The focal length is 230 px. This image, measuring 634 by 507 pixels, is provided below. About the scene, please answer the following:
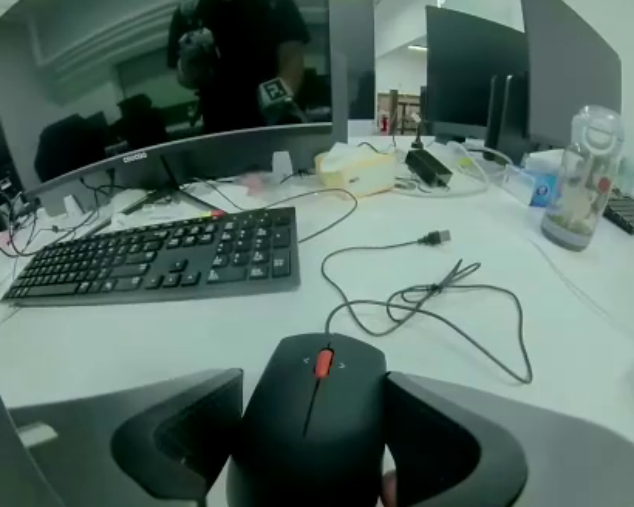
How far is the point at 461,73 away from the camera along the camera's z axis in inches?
21.31

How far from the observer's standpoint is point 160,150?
29.3 centimetres

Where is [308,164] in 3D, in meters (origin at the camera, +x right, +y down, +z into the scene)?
(-0.019, -0.193, 0.488)

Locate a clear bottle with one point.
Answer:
(580,197)

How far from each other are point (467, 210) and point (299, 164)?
33.9 cm

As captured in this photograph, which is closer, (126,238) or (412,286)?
(412,286)

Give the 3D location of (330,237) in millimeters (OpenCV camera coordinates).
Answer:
(15, -19, 263)

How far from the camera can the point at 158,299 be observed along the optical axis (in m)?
0.183

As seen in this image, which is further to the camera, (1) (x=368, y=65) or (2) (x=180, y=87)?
(1) (x=368, y=65)

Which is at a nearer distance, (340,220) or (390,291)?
(390,291)

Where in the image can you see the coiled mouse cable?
(441, 297)

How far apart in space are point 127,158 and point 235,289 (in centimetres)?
30.3

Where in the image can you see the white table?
[565,339]

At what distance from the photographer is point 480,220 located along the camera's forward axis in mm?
284

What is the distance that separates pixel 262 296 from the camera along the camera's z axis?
19.2cm

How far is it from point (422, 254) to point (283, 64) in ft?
0.984

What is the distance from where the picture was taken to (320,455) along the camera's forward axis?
0.230ft

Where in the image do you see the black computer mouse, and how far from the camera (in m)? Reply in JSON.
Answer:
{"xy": [310, 444], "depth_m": 0.073}

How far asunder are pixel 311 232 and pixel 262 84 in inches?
8.51

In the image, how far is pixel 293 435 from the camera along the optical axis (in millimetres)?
75

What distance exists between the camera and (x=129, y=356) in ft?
0.465
